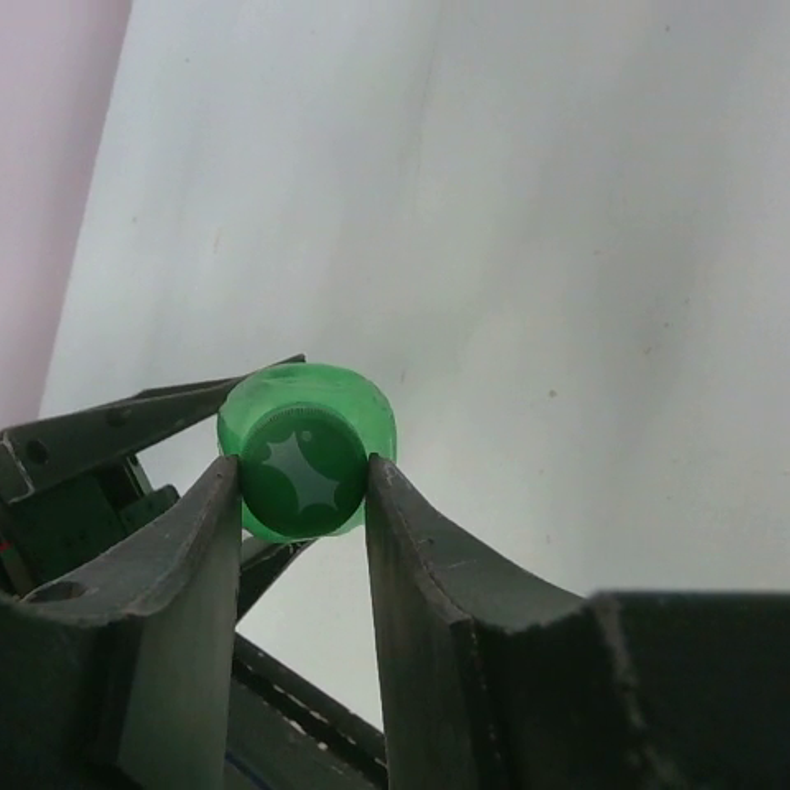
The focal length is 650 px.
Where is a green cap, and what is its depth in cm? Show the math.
Position in the image: (305, 461)
Edge pixels: (303, 405), (303, 539)
Size in the image = 539 - 405 = 134 px
Real size ~ 3.0 cm
Depth = focal length * real size / size in the image = 650 * 3.0 / 134 = 14.6 cm
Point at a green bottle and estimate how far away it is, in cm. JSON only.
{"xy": [305, 423], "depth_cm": 14.6}
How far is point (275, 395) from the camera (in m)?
0.170
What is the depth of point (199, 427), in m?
0.581
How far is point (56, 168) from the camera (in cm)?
76.8
